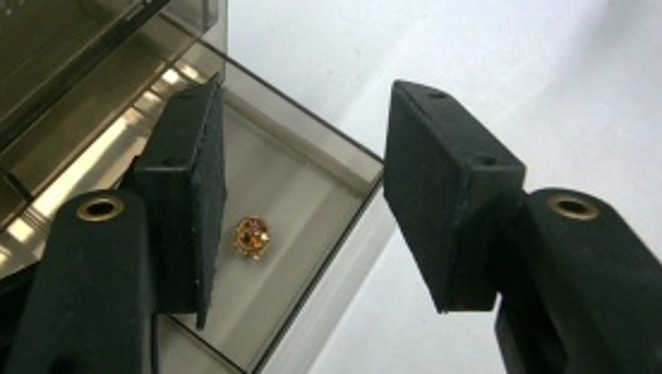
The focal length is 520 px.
pixel (x=269, y=368) distance to camera = 163 mm
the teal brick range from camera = teal brick not found
range to pixel (x=49, y=140) = 119 mm
